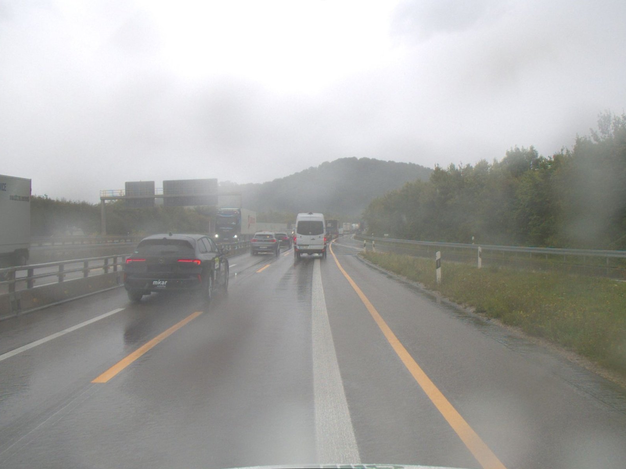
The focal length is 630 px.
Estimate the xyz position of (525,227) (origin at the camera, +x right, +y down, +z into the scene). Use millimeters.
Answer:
(15957, -514, 47282)

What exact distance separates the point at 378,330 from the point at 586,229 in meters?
34.7

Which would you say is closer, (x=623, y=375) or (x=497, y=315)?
(x=623, y=375)

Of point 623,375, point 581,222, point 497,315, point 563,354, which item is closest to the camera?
point 623,375

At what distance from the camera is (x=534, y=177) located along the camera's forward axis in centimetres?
4635

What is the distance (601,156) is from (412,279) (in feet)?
74.1

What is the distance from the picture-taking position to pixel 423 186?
261 ft

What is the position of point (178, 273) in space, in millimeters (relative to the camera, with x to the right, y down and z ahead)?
(-2671, 740, 12593)

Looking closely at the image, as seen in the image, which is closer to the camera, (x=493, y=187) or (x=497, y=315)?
(x=497, y=315)

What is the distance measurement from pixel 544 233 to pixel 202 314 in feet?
121

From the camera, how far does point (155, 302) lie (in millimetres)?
12553

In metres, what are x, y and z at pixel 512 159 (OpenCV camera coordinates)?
(21.25, -7.62, 66.96)

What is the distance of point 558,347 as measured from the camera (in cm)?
886

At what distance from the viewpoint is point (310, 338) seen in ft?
29.4

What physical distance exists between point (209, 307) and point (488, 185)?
44402mm

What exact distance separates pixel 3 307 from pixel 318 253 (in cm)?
2724

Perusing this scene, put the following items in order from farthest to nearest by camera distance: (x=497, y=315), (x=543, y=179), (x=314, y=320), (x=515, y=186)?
1. (x=515, y=186)
2. (x=543, y=179)
3. (x=497, y=315)
4. (x=314, y=320)

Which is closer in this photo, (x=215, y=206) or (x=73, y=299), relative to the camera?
(x=215, y=206)

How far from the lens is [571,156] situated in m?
43.3

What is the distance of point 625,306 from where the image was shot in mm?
14131

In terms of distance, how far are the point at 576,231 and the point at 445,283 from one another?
82.7ft

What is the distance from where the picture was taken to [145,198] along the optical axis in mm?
12531

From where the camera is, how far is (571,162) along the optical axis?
1679 inches
